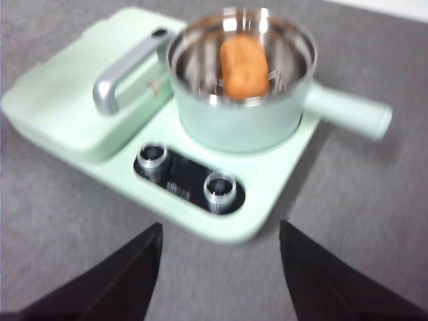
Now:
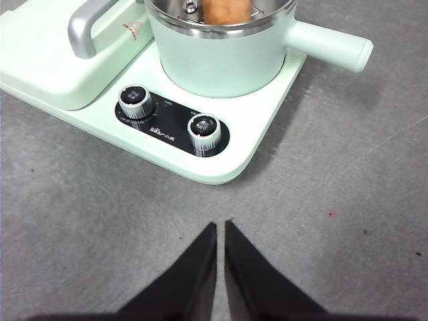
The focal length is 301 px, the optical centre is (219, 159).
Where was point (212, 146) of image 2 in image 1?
[228, 206]
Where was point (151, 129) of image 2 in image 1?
[168, 183]
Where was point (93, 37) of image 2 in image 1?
[116, 96]
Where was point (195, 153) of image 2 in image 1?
[210, 210]
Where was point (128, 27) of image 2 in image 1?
[149, 86]
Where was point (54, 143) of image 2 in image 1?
[74, 190]
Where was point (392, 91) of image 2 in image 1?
[411, 148]
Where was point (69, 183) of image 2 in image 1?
[84, 232]
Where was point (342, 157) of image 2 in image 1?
[360, 217]
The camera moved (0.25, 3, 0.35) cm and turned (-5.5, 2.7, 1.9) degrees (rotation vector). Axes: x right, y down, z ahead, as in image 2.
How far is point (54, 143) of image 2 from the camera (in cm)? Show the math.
In image 1: (74, 190)
Lens distortion: small
Corrected for the turn = (74, 190) rotated by (5.5, -2.7, -1.9) degrees = (58, 166)
Shift in y = 166 - 143 = 23 px
Pixels from centre = 166 - 159 = 7 px
Depth = (focal length × move down - pixels from centre × move ahead) / shift = (301 × 3 - 7 × 0.35) / 23 = (903 - 2.45) / 23 = 900.55 / 23 = 39.2 cm
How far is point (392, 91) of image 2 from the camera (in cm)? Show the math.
In image 1: (411, 148)
Lens distortion: small
Corrected for the turn = (411, 148) rotated by (5.5, -2.7, -1.9) degrees = (392, 114)
Shift in y = 114 - 91 = 23 px
Pixels from centre = 114 - 159 = -45 px
Depth = (focal length × move down - pixels from centre × move ahead) / shift = (301 × 3 - (-45) × 0.35) / 23 = (903 - (-15.75)) / 23 = 918.75 / 23 = 39.9 cm
